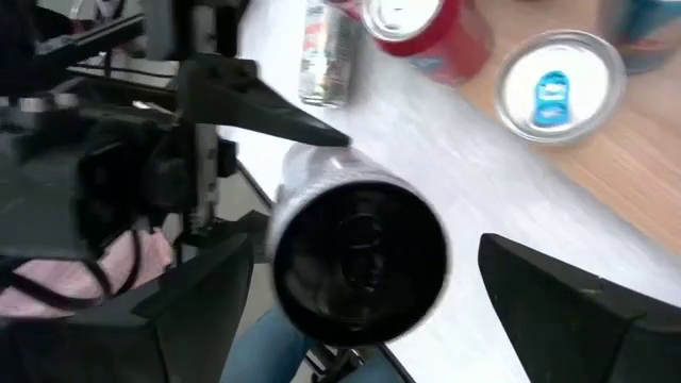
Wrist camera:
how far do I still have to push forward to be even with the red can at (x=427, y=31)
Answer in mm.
131 mm
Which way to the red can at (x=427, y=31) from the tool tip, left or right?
right
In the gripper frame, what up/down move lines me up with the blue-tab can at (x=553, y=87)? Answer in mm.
45 mm up
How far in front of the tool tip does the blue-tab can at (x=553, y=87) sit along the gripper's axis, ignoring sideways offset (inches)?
2.8 in
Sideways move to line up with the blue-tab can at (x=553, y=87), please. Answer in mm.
90 mm to the right
